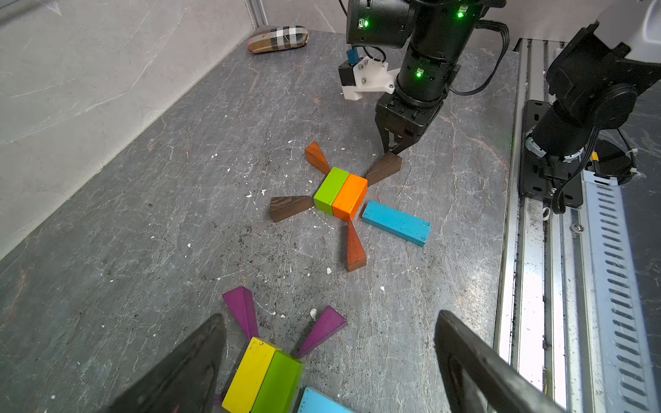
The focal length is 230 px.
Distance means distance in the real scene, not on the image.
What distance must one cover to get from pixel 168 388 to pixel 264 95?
54.2cm

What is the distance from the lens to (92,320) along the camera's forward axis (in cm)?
30.8

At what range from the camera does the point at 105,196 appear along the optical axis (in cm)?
41.9

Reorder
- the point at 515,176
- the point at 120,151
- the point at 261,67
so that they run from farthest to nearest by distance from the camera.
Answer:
the point at 261,67 > the point at 120,151 > the point at 515,176

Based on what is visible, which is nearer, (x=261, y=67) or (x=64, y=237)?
(x=64, y=237)

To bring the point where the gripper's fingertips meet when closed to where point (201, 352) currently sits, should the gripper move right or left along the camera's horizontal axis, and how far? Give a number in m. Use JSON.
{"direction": "left", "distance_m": 0.044}

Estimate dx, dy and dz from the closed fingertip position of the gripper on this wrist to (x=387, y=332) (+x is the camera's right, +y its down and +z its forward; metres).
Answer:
(0.066, 0.095, 0.168)

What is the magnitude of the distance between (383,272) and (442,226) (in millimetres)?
105

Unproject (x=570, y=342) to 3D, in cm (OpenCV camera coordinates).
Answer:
(25.1, 14.3, 24.0)

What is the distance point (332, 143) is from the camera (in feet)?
1.395

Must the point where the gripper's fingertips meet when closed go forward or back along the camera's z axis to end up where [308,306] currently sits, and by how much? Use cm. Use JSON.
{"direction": "forward", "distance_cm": 19.2}

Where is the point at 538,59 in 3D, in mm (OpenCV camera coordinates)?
(438, -269, 483)

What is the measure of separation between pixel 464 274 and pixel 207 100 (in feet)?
1.967

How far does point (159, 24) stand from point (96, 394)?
618 millimetres

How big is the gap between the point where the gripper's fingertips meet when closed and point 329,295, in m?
0.207

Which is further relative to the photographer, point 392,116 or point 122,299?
point 122,299

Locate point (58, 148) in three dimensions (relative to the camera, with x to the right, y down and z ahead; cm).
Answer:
(-48.7, -8.1, 41.2)

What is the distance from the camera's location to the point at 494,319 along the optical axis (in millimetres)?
258

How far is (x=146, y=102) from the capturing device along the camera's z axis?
51.5cm

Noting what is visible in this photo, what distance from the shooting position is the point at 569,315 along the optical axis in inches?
9.93

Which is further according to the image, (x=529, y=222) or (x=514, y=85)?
(x=514, y=85)

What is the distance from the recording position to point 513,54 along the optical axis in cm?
50.3

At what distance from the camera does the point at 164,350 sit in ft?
0.918

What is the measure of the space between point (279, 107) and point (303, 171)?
7.10 inches

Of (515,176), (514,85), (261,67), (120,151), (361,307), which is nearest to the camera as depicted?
(361,307)

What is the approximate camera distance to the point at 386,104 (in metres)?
0.287

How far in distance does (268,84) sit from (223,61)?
7.50 inches
